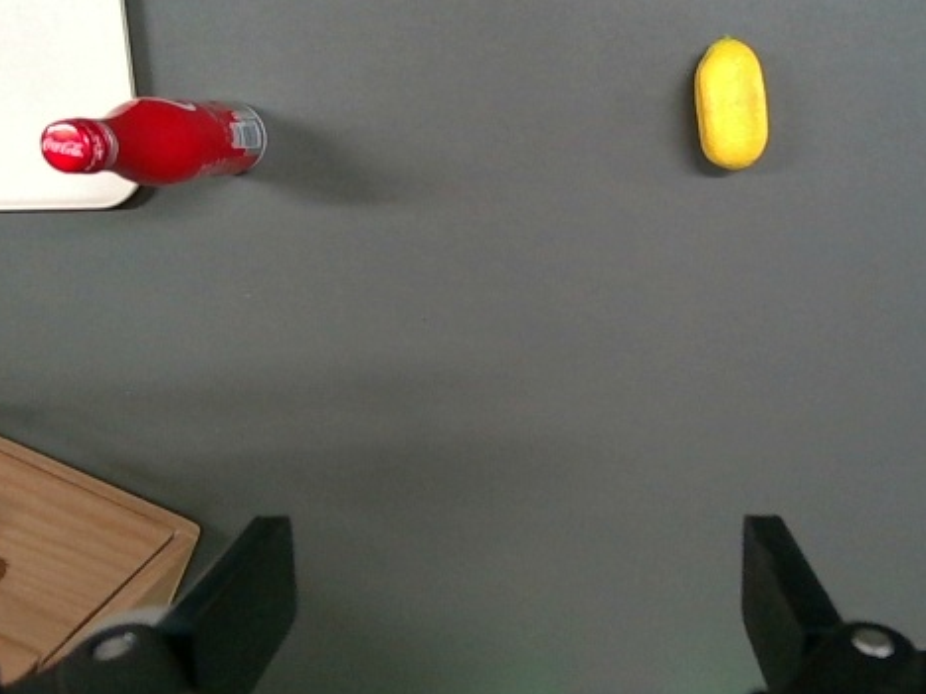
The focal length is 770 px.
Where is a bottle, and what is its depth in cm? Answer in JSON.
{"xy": [153, 141], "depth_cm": 39.5}
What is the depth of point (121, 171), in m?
0.387
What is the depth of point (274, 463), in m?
0.596
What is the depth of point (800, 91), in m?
0.542
